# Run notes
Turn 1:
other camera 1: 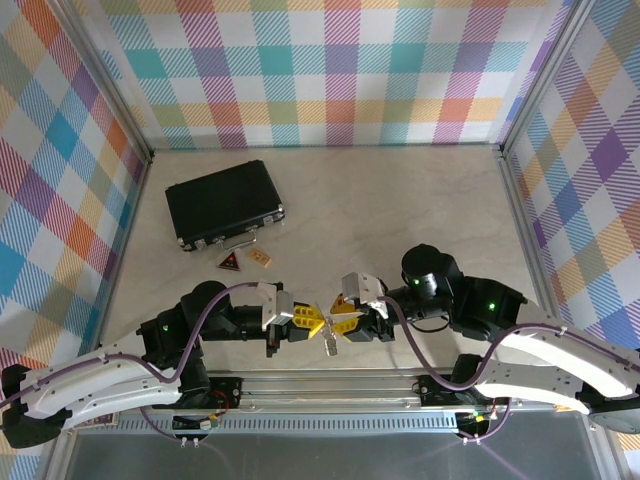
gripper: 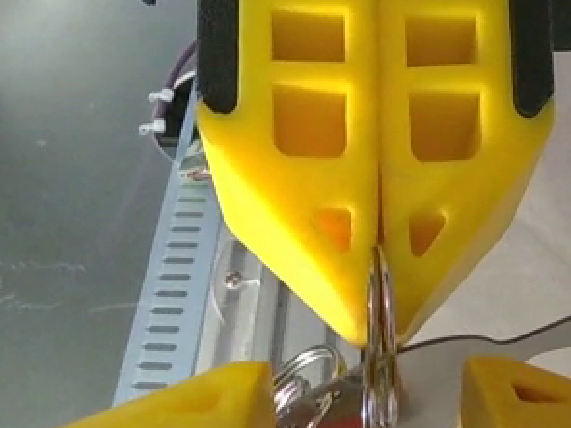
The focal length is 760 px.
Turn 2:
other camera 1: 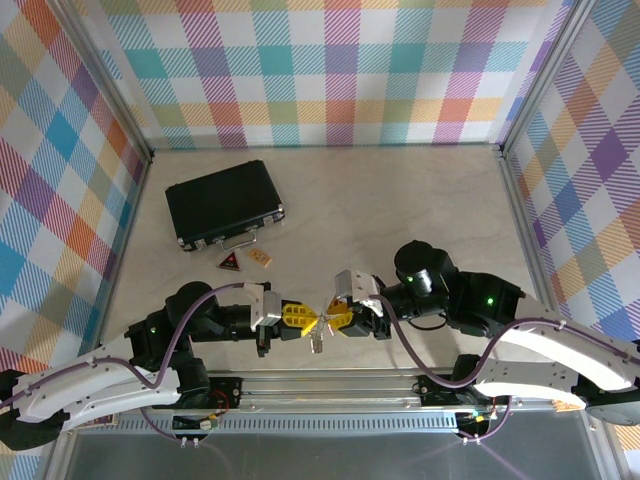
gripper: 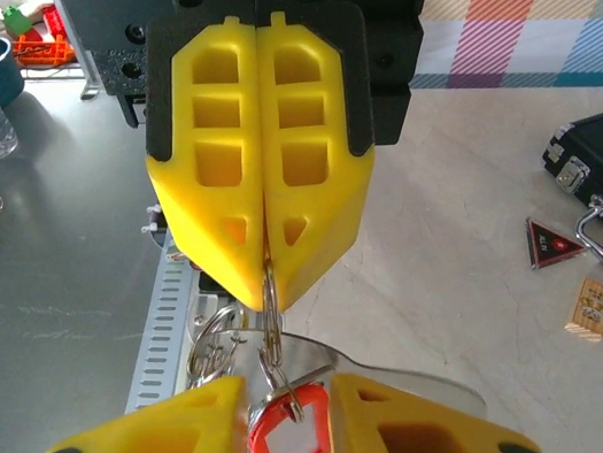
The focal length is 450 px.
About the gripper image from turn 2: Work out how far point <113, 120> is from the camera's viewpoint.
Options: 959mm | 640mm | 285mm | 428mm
640mm
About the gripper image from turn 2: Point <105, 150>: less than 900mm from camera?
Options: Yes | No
Yes
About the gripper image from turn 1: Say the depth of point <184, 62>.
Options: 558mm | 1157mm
558mm
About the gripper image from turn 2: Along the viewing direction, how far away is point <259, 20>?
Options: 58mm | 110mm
110mm
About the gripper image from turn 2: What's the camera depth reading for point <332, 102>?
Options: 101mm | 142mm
101mm
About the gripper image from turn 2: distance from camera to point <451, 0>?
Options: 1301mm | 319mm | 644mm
644mm
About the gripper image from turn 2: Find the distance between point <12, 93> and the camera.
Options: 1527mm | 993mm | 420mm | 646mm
646mm
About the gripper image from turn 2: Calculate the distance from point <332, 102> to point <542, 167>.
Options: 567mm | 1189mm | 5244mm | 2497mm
567mm
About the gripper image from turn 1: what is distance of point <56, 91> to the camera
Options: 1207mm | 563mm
563mm
